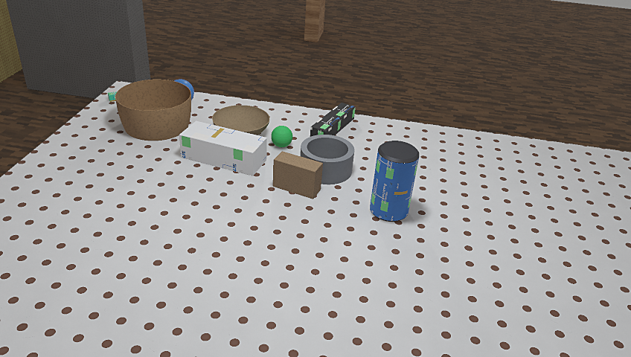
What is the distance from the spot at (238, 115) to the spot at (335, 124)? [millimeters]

203

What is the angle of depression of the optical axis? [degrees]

33

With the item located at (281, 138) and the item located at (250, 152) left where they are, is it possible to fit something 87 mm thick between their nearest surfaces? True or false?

False.

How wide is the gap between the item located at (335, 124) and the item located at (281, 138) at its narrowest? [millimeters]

43

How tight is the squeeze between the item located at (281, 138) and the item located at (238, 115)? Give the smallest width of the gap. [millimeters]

16

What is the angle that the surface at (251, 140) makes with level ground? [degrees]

0

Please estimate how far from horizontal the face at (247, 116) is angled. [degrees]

47

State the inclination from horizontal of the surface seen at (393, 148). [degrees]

0

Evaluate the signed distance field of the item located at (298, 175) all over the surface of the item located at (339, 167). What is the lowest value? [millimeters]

17

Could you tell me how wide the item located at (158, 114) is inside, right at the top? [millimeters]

143

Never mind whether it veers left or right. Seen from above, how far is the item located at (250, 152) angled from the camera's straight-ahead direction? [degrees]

73

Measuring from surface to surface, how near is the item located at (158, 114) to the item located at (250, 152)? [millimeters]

40

